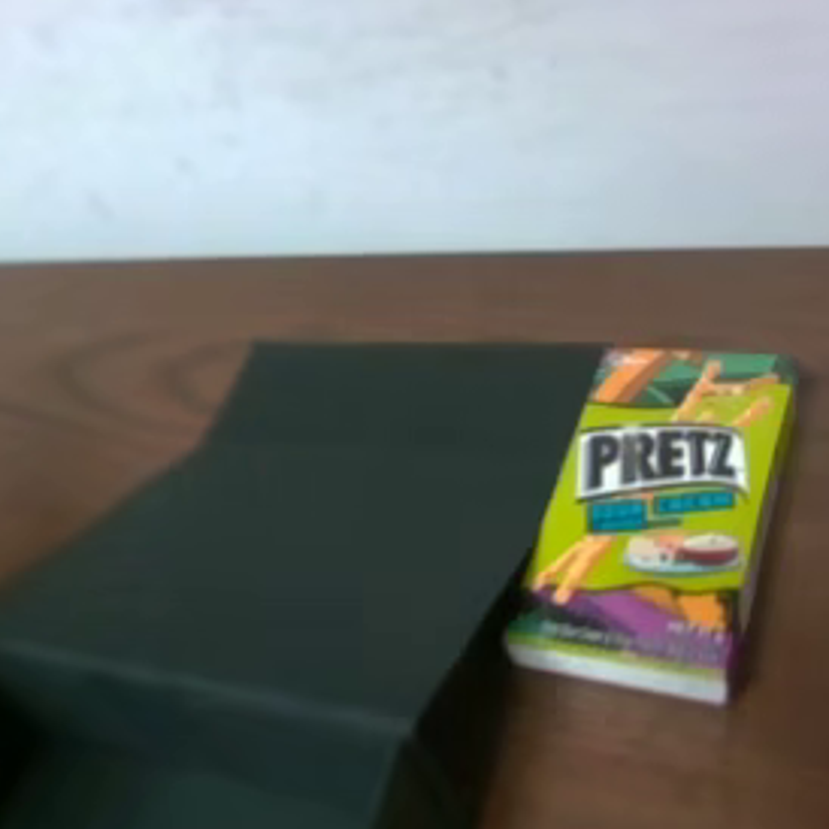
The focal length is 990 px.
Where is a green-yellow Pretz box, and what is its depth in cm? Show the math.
Pixel: (642, 570)
Endpoints: (558, 489), (762, 535)
Apparent span = √((762 - 558)² + (535 - 489)²) = 209 px
Actual span ≈ 7.7 cm
Distance from the camera = focal length · actual span / apparent span = 990 · 7.7 / 209 = 36.5 cm
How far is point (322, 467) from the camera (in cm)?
45.9
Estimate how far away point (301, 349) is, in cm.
53.7
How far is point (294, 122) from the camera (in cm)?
56.2
